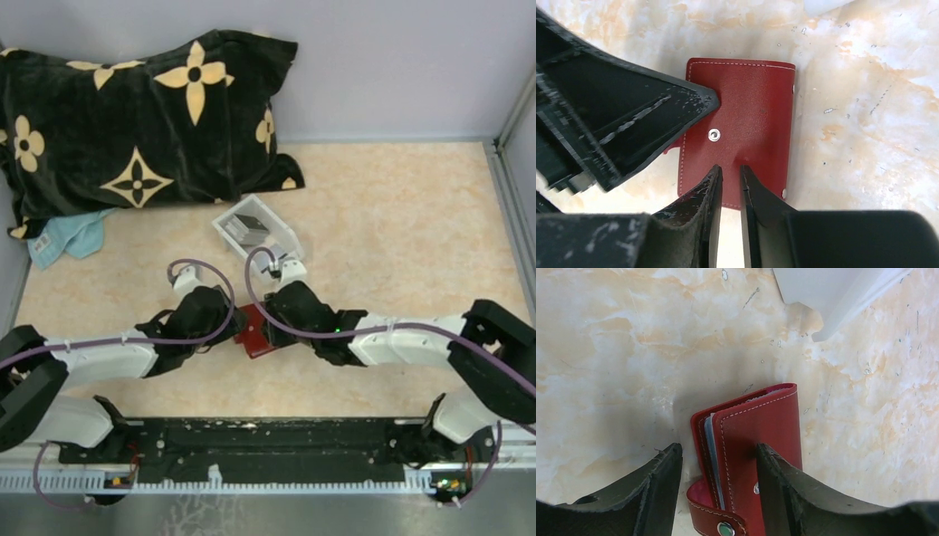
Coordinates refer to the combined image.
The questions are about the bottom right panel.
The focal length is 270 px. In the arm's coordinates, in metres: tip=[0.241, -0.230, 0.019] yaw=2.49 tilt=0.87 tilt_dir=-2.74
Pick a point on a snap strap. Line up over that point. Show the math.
Snap strap: pixel (721, 529)
Where the gripper would land: (716, 449)
Gap right in the image ~ -0.007 m
Gap up in the image ~ -0.037 m
Image right, in the arm's axes = (cos(yaw), sin(yaw)) = (cos(2.49), sin(2.49)) = (-0.795, 0.606)
Image up, in the arm's axes = (-sin(yaw), cos(yaw)) = (-0.606, -0.795)
Move = gap right * image right + gap up * image up = -0.007 * (-0.795, 0.606) + (-0.037) * (-0.606, -0.795) = (0.028, 0.025) m
New position = tip + move = (0.241, -0.230) + (0.028, 0.025) = (0.269, -0.205) m
Distance to move = sqrt(0.028**2 + 0.025**2) = 0.038 m
Lined up before moving (within 0.02 m)? 0.038 >= 0.02, so no
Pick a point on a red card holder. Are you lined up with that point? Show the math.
Red card holder: pixel (759, 434)
Where the gripper would land: (716, 449)
Gap right in the image ~ 0.023 m
Gap up in the image ~ 0.008 m
Image right, in the arm's axes = (cos(yaw), sin(yaw)) = (cos(2.49), sin(2.49)) = (-0.795, 0.606)
Image up, in the arm's axes = (-sin(yaw), cos(yaw)) = (-0.606, -0.795)
Move = gap right * image right + gap up * image up = 0.023 * (-0.795, 0.606) + 0.008 * (-0.606, -0.795) = (-0.023, 0.008) m
New position = tip + move = (0.241, -0.230) + (-0.023, 0.008) = (0.218, -0.222) m
Distance to move = sqrt((-0.023)**2 + 0.008**2) = 0.024 m
Lined up (within 0.02 m)? 0.024 >= 0.02, so no
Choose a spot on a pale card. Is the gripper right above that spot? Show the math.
Pale card: pixel (710, 452)
Where the gripper would land: (716, 449)
Gap right in the image ~ -0.006 m
Gap up in the image ~ 0.000 m
Image right, in the arm's axes = (cos(yaw), sin(yaw)) = (cos(2.49), sin(2.49)) = (-0.795, 0.606)
Image up, in the arm's axes = (-sin(yaw), cos(yaw)) = (-0.606, -0.795)
Move = gap right * image right + gap up * image up = -0.006 * (-0.795, 0.606) + 0.000 * (-0.606, -0.795) = (0.005, -0.004) m
New position = tip + move = (0.241, -0.230) + (0.005, -0.004) = (0.246, -0.234) m
Distance to move = sqrt(0.005**2 + (-0.004)**2) = 0.006 m
Lined up (within 0.02 m)? 0.006 < 0.02, so yes
